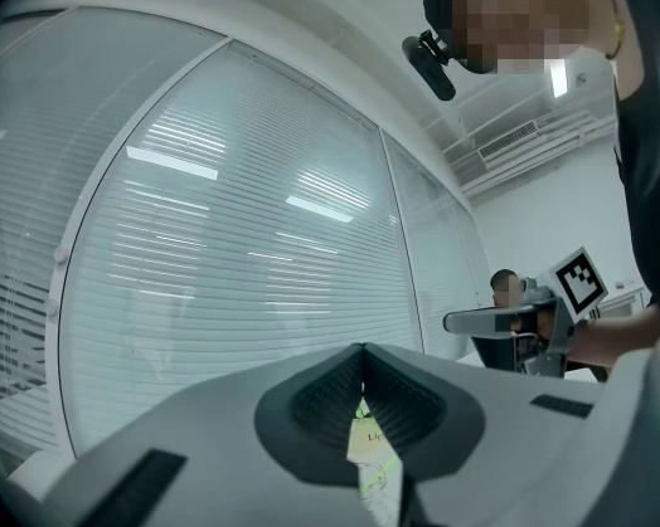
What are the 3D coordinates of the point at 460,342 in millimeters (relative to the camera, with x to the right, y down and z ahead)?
(794, 518, 982)

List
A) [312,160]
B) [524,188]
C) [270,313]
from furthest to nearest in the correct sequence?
1. [524,188]
2. [312,160]
3. [270,313]

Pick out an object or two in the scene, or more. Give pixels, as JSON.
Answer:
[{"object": "cup", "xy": [377, 476]}]

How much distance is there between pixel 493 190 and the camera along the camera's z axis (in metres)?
2.03

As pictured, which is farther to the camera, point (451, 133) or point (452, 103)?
point (451, 133)

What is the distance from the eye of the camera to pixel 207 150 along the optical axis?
0.43m

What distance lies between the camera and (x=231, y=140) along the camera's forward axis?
479 millimetres

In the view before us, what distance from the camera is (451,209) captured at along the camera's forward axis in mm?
1557

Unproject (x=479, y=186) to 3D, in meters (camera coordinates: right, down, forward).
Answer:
(2.023, -1.044, 1.992)

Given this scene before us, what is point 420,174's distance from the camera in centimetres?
130.1

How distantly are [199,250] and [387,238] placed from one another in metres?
0.69

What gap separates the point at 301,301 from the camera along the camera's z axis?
1.659 ft

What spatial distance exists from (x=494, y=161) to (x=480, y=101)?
79.3 cm

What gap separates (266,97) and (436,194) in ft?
4.69

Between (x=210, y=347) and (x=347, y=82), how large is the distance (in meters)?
1.57

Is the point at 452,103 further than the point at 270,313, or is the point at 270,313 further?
the point at 452,103

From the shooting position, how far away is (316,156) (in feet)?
2.22

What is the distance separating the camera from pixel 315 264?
56.1 cm
